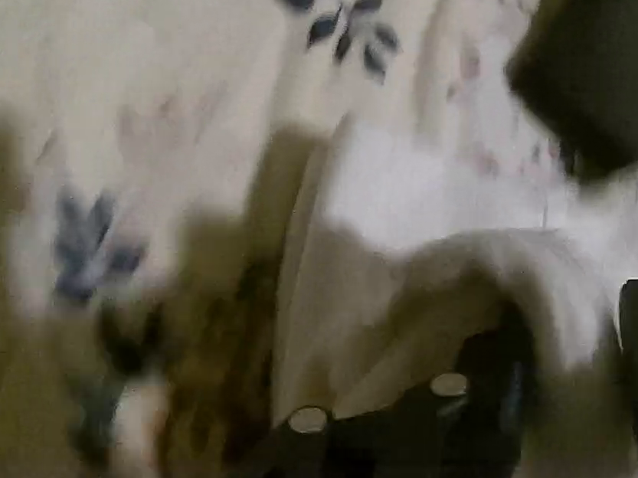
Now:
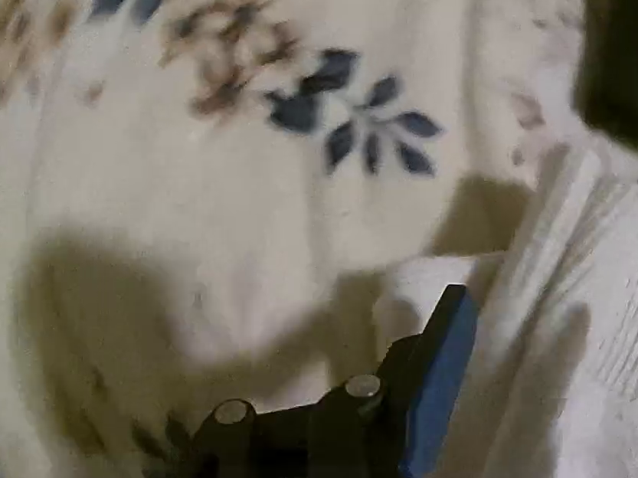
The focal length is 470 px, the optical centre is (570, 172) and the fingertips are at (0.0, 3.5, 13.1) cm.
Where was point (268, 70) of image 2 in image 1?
out of view
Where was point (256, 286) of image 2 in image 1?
[217, 113]
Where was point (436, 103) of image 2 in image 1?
[404, 27]
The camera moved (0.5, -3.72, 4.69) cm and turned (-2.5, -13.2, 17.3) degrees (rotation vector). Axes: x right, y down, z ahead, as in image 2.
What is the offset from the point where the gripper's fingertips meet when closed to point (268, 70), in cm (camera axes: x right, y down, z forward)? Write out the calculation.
Match in image 1: out of view, so can't triangulate
Estimated depth ≈ 18.0 cm
Right of the camera ≈ -13.9 cm
Down from the camera ≈ -4.7 cm
Offset = (right, down, depth) - fingertips = (-13.9, -4.7, 18.0) - (0.0, 3.5, 13.1) = (-13.9, -8.2, 4.9) cm
Between the fingers? no
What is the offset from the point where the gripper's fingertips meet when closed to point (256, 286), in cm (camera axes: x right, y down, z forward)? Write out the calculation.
Match in image 1: (217, 113)
Lens distortion: too large to triangulate
Estimated depth ≈ 15.0 cm
Right of the camera ≈ -12.3 cm
Down from the camera ≈ 4.5 cm
Offset = (right, down, depth) - fingertips = (-12.3, 4.5, 15.0) - (0.0, 3.5, 13.1) = (-12.3, 1.0, 1.9) cm
Between the fingers? no
